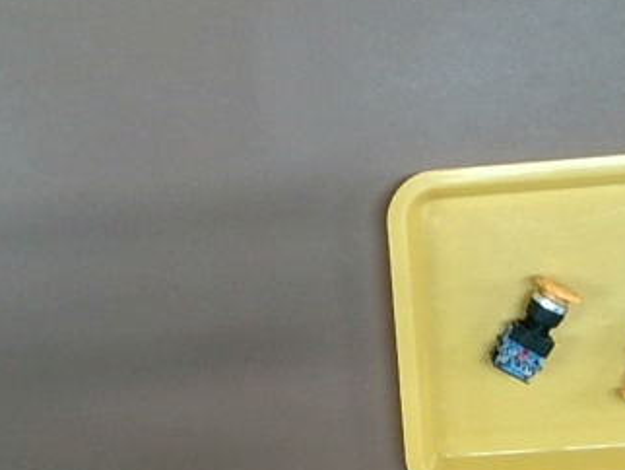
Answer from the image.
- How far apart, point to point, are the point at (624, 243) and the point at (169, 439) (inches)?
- 16.0 inches
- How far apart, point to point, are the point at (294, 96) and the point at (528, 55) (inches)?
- 7.0 inches
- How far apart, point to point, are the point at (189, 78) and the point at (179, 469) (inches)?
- 12.8 inches
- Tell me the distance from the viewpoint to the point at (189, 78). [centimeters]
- 59.3 centimeters
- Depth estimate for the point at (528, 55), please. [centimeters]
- 56.6 centimeters
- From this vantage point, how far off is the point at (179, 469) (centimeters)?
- 63.8 centimeters
